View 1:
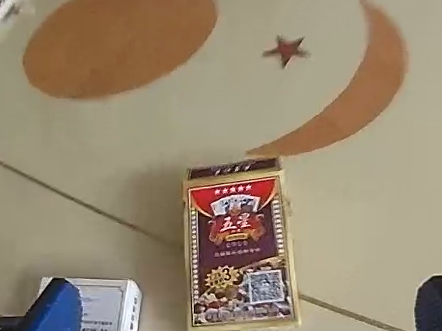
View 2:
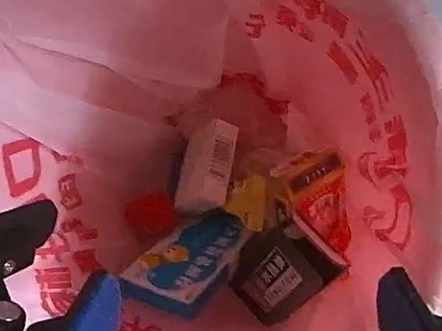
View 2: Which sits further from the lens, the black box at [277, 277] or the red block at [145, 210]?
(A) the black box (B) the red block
B
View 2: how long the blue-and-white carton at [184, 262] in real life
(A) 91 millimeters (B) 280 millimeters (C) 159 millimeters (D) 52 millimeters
A
